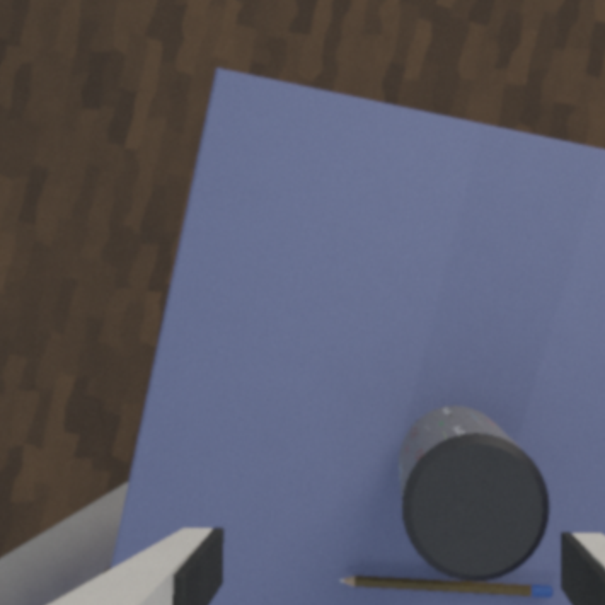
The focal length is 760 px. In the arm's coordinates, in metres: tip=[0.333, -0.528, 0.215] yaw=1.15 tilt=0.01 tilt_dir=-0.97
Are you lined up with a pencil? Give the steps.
Pencil: at (450, 587)
Where the gripper would land: (391, 407)
Gap right in the image ≈ 0.037 m
Gap up in the image ≈ -0.105 m
Image right, in the arm's axes = (cos(yaw), sin(yaw)) = (cos(1.15), sin(1.15)) = (0.408, 0.913)
Image up, in the arm's axes = (-sin(yaw), cos(yaw)) = (-0.913, 0.408)
Move = gap right × image right + gap up × image up = 0.037 × (0.408, 0.913) + (-0.105) × (-0.913, 0.408) = (0.111, -0.009) m
New position = tip + move = (0.333, -0.528) + (0.111, -0.009) = (0.444, -0.537) m
Distance to move = √(0.111² + (-0.009)²) = 0.111 m
Lined up (within 0.02 m)? 0.111 ≥ 0.02, so no
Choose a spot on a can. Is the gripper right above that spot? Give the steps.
Can: at (469, 495)
Where the gripper would land: (391, 407)
Gap right in the image ≈ 0.035 m
Gap up in the image ≈ -0.025 m
Image right, in the arm's axes = (cos(yaw), sin(yaw)) = (cos(1.15), sin(1.15)) = (0.408, 0.913)
Image up, in the arm's axes = (-sin(yaw), cos(yaw)) = (-0.913, 0.408)
Move = gap right × image right + gap up × image up = 0.035 × (0.408, 0.913) + (-0.025) × (-0.913, 0.408) = (0.037, 0.022) m
New position = tip + move = (0.333, -0.528) + (0.037, 0.022) = (0.370, -0.506) m
Distance to move = √(0.037² + 0.022²) = 0.043 m
Lined up (within 0.02 m)? 0.043 ≥ 0.02, so no
